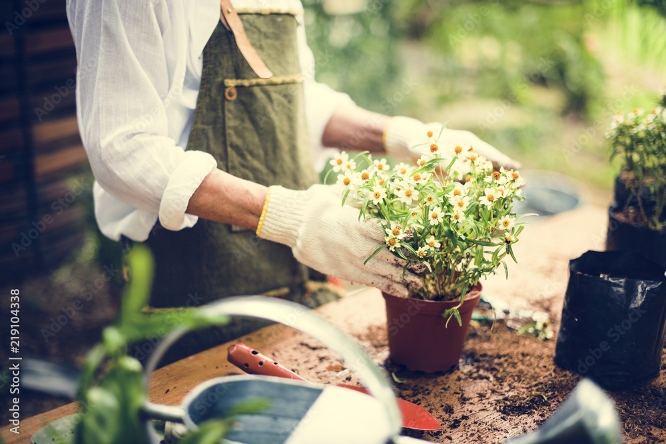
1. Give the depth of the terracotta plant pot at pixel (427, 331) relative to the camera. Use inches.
About 40.3 in.
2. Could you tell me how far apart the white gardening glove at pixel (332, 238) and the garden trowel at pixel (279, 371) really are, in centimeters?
Roughly 17.4 cm.
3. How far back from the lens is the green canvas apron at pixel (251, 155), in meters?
Approximately 1.167 m.
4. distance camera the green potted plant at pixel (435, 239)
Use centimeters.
It's 97.8 cm away.
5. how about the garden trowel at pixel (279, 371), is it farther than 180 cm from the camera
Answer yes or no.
no
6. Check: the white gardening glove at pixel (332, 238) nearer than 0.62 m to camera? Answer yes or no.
no
